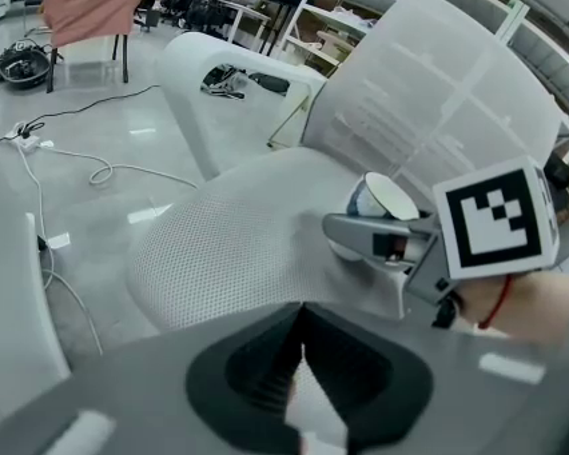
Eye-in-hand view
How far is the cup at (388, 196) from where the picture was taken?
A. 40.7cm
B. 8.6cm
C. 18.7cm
C
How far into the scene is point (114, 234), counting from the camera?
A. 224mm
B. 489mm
B
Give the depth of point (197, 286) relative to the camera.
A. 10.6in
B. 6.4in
B
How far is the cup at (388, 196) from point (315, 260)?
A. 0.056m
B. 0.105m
B
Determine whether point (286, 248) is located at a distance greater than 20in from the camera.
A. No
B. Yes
A
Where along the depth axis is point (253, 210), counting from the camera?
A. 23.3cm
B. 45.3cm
A
